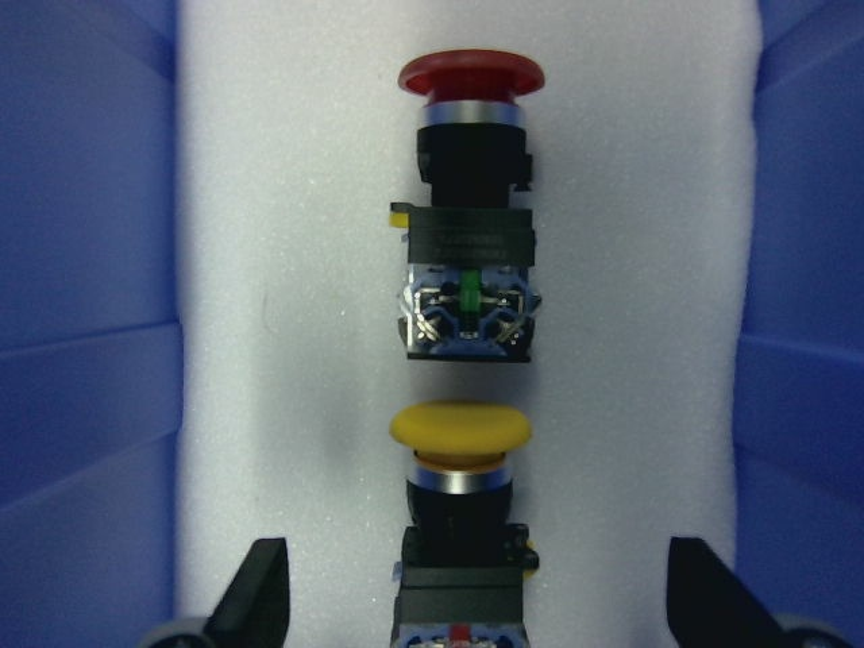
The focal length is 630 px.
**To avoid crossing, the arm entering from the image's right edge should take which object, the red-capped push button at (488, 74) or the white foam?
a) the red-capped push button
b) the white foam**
a

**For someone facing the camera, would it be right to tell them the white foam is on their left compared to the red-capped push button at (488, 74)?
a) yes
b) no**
b

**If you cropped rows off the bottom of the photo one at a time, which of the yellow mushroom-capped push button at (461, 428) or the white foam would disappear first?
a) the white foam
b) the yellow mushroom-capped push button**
b

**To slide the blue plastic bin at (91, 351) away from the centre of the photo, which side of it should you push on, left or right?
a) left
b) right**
b

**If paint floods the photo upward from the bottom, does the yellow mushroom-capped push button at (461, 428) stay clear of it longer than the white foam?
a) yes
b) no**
b

